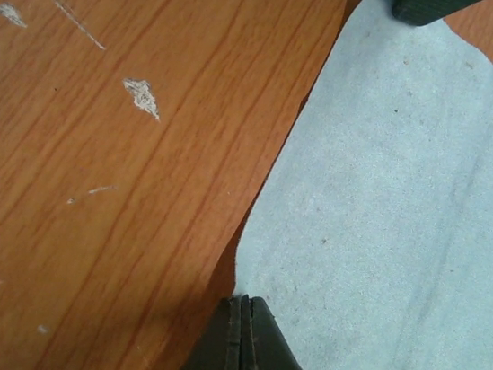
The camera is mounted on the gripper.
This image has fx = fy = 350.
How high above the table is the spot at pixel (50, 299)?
roughly 0.0cm
